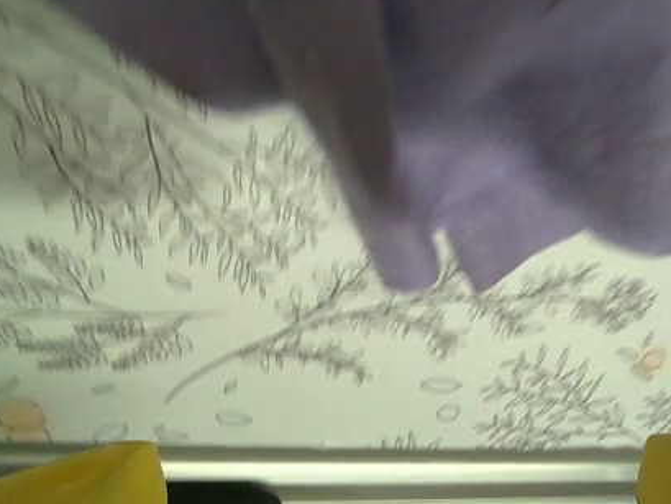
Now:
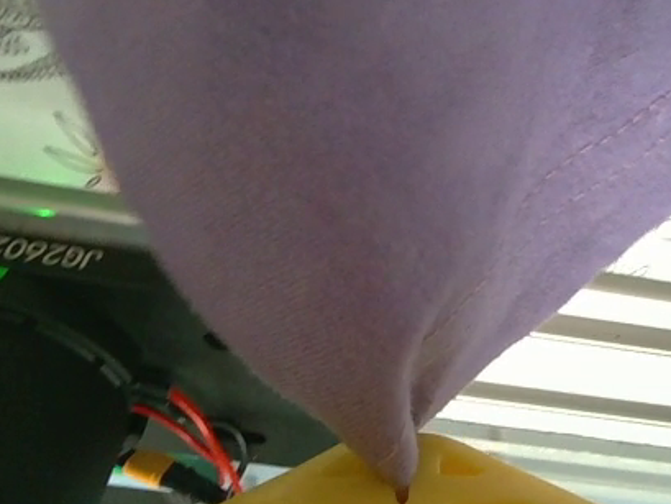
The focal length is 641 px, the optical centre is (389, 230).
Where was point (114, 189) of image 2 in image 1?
[3, 437]
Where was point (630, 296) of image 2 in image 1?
[431, 463]
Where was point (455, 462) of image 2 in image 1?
on the gripper
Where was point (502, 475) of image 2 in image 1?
on the gripper
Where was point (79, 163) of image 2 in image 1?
out of view
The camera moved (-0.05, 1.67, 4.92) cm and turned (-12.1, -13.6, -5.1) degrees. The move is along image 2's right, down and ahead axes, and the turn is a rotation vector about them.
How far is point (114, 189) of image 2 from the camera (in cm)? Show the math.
Same point in image 1: (3, 437)
Lens distortion: small
With the camera's turn undone = (3, 437) rotated by (12.1, 13.6, 5.1) degrees = (189, 258)
Parallax in x = 189 - 114 = 75 px
Pixels from centre = 189 - 389 = -200 px
Depth = (focal length * move right - pixels from centre * move ahead) / parallax = (641 * (-0.05) - (-200) * 4.92) / 75 = (-32.05 - (-984)) / 75 = 951.95 / 75 = 12.7 cm
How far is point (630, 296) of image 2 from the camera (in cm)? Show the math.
Same point in image 1: (431, 463)
Lens distortion: small
With the camera's turn undone = (431, 463) rotated by (12.1, 13.6, 5.1) degrees = (568, 334)
Parallax in x = 568 - 630 = -62 px
Pixels from centre = 568 - 389 = 179 px
Depth = (focal length * move right - pixels from centre * move ahead) / parallax = (641 * (-0.05) - 179 * 4.92) / (-62) = (-32.05 - 880.68) / (-62) = -912.73 / (-62) = 14.7 cm
